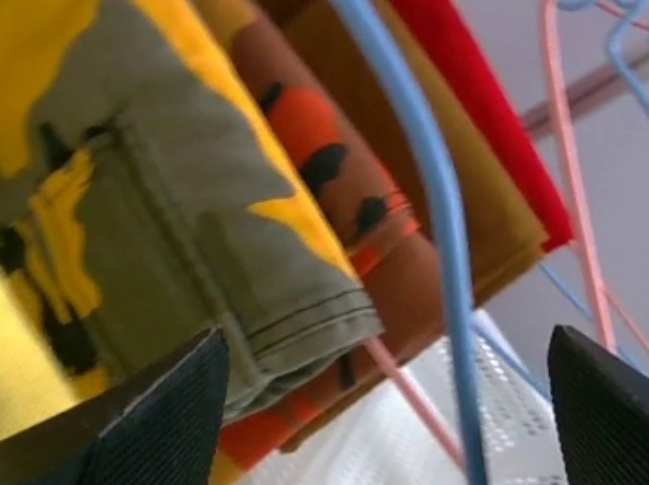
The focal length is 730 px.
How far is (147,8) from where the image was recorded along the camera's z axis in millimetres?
281

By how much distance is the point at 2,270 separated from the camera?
1.088 ft

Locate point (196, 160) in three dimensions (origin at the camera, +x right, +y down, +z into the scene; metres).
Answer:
(-0.046, -0.030, 0.271)

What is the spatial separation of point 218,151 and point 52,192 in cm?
7.6

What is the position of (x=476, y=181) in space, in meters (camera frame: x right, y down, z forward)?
(0.087, -0.035, 0.409)

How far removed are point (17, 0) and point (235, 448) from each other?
0.765ft

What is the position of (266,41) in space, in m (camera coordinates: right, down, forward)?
(-0.027, -0.095, 0.347)

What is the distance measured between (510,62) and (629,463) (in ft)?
2.903

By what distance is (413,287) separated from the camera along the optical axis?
32.5cm

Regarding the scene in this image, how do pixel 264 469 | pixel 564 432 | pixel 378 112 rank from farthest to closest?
1. pixel 264 469
2. pixel 378 112
3. pixel 564 432

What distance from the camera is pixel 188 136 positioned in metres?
0.272

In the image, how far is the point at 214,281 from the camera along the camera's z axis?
0.873 feet

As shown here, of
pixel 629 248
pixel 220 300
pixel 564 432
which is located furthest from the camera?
pixel 629 248

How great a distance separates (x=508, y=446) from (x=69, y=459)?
2.521 ft

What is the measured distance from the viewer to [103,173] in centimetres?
28.6

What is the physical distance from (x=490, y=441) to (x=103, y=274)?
1.999ft

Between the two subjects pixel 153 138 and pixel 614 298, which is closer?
pixel 153 138

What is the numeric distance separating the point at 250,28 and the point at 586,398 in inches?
10.83

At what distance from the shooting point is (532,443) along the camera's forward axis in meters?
0.780

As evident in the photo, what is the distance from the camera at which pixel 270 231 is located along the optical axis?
0.261m

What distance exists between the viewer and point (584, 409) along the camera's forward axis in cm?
11.7

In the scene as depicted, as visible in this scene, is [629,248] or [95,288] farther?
[629,248]

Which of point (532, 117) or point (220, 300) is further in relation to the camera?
point (532, 117)
